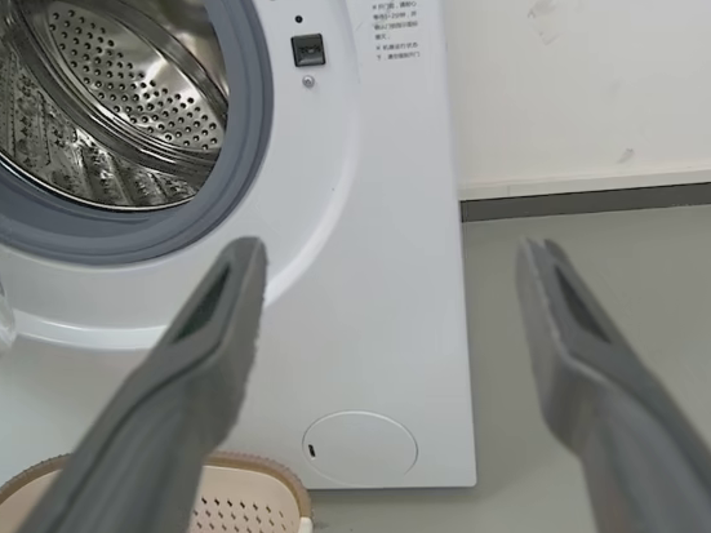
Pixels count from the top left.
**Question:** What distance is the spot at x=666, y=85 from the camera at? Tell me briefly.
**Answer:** Looks like 97.4 centimetres.

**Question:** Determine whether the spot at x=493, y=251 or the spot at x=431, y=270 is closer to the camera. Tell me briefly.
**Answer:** Should be the spot at x=431, y=270.

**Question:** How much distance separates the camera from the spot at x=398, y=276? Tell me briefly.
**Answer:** Maybe 51.7 centimetres.

